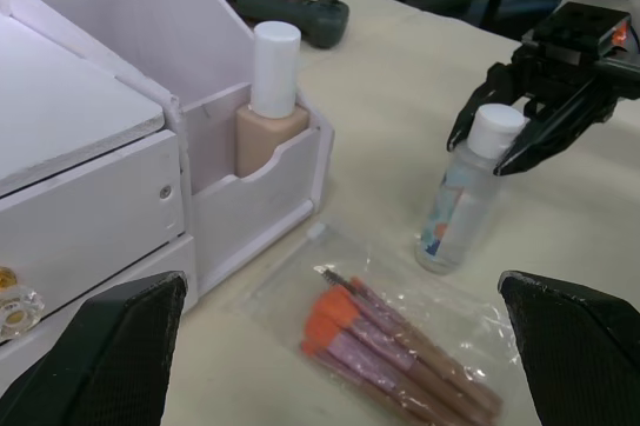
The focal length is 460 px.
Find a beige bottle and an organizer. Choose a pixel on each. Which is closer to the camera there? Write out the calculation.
Beige bottle: pixel (271, 119), depth ≈ 25.9 cm
Organizer: pixel (155, 27), depth ≈ 31.4 cm
Compare the depths: 25.9 < 31.4
Closer: beige bottle
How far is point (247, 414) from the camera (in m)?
0.213
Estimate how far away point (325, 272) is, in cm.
28.1
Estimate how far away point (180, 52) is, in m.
0.312
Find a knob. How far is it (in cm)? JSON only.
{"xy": [10, 307], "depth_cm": 14.5}
